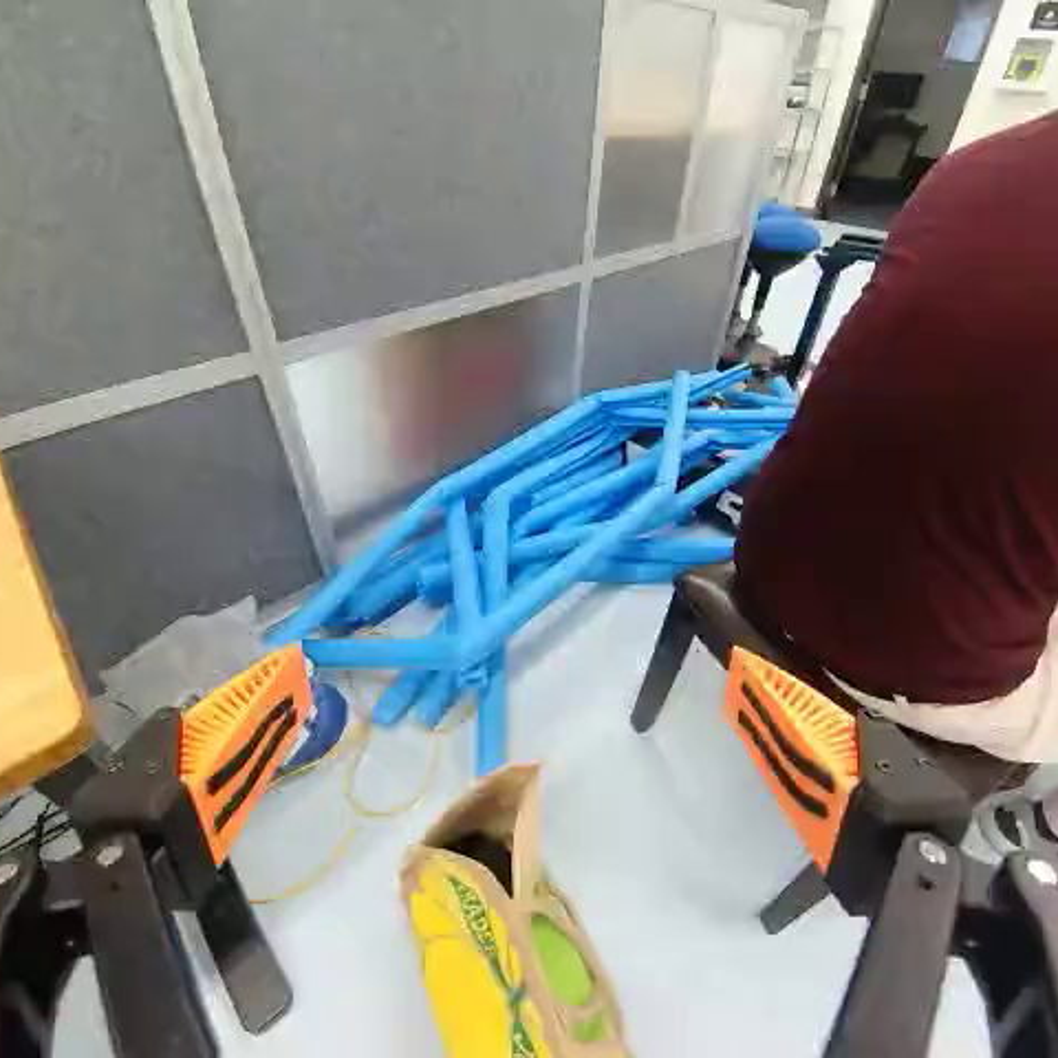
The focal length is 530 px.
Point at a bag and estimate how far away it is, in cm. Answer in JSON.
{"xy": [512, 975], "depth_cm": 60.5}
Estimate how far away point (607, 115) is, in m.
1.176
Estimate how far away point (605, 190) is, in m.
1.288
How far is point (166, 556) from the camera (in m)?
0.961
